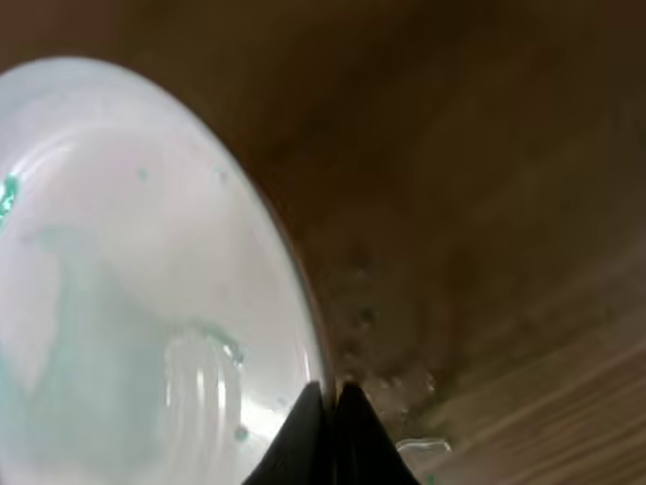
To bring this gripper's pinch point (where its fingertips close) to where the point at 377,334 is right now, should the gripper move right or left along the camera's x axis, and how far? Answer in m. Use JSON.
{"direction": "right", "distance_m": 0.026}

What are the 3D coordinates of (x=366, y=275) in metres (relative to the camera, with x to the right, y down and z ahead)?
(0.022, 0.016, 0.218)

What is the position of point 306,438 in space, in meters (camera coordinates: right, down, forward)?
(-0.003, 0.030, 0.068)

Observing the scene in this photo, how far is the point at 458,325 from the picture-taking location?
0.677 ft

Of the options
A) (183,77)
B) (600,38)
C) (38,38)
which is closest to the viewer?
(600,38)

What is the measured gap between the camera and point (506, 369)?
201mm

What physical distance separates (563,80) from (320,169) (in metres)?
0.114

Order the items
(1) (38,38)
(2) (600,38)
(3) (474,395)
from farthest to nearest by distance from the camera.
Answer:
(1) (38,38), (3) (474,395), (2) (600,38)

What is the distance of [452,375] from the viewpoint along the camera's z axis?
20.9cm

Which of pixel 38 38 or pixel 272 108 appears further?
pixel 38 38

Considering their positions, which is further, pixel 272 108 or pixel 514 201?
pixel 272 108

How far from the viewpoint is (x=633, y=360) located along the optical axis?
18.4 cm

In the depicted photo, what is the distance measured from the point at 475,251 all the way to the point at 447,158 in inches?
1.76

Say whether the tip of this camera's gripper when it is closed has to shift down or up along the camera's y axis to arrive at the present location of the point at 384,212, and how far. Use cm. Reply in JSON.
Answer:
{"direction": "up", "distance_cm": 4.9}

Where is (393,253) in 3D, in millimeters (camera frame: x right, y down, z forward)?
(34, 6, 212)

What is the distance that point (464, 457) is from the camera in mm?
212

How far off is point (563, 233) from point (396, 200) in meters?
0.075

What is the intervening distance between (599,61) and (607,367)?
13.1 cm

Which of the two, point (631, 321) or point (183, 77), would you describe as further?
point (183, 77)

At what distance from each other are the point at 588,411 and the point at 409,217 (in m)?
0.118

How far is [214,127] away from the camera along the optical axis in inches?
9.26

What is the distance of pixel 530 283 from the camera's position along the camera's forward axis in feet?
0.636

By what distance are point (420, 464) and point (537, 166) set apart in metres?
0.155

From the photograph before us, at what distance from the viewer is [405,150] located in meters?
0.206

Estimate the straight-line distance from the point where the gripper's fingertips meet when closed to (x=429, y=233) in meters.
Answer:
0.127

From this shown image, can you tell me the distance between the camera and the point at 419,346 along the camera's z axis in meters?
0.213

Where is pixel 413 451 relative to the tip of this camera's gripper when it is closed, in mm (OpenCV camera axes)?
(44, 71, 124)
